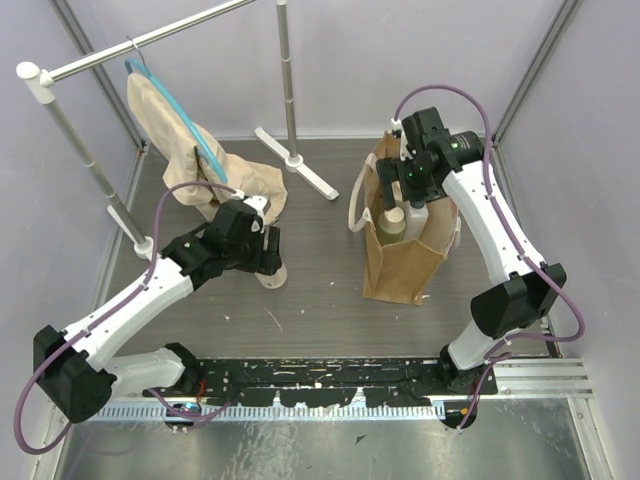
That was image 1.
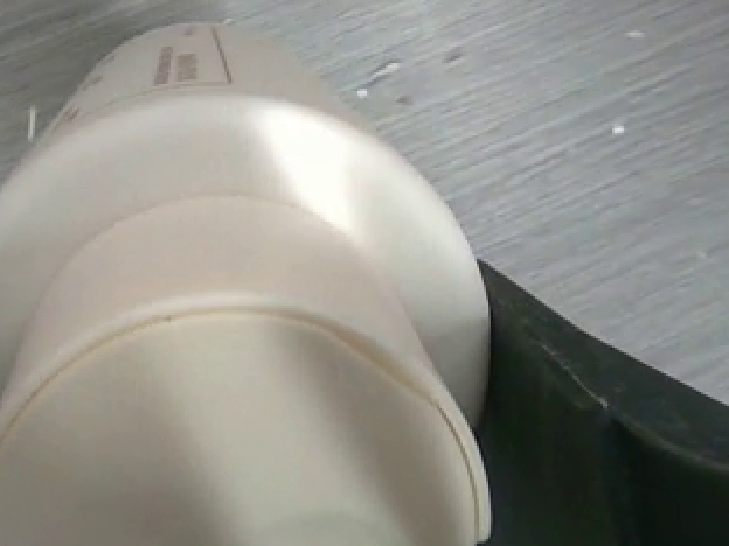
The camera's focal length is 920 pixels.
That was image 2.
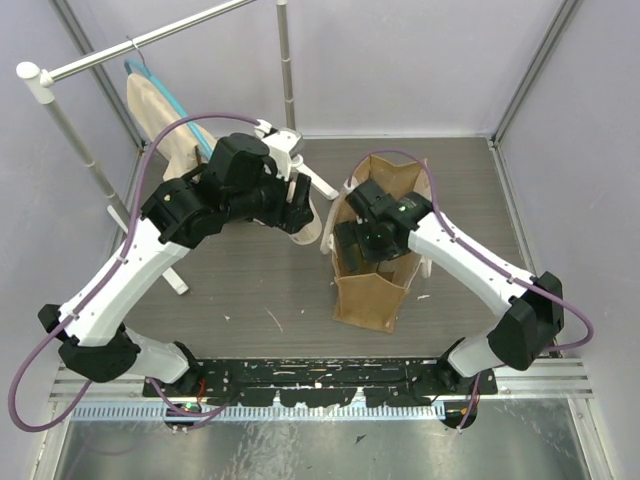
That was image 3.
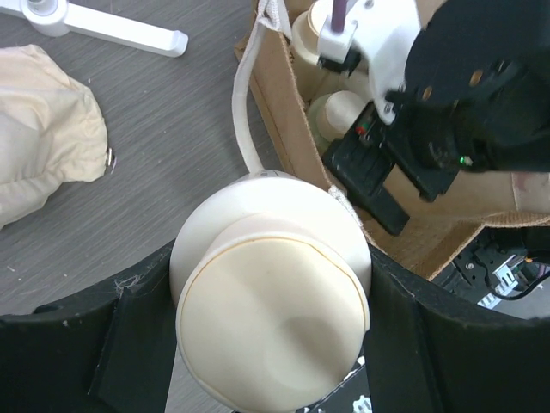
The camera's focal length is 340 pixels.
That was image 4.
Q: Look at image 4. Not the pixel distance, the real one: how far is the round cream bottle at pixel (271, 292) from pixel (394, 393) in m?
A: about 0.046 meters
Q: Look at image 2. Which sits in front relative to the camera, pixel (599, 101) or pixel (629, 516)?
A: pixel (629, 516)
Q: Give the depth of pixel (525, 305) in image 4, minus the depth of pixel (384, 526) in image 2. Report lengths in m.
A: 0.450 meters
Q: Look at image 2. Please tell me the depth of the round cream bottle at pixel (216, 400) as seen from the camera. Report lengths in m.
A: about 0.086 meters
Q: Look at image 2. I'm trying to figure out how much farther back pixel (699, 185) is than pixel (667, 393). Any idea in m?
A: about 0.251 meters
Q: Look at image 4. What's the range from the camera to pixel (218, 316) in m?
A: about 0.092 meters
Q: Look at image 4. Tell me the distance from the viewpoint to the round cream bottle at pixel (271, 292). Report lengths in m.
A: about 0.092 meters
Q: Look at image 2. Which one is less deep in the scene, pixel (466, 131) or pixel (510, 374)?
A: pixel (510, 374)
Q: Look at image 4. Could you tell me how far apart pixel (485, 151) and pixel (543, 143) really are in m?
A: about 0.033 meters
